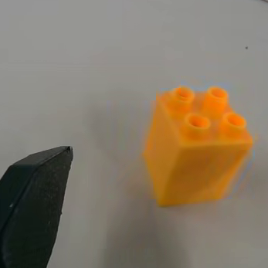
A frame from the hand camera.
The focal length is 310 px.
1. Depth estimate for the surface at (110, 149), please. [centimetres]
14.0 cm.
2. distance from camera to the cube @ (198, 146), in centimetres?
The camera is 10.9 cm from the cube @ (198, 146).
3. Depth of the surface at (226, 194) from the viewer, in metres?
About 0.131 m.
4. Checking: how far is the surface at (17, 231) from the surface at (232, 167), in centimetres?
Close to 8.5 cm.
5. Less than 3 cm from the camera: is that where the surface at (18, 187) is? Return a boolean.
false
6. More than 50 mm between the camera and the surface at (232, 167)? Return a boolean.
true
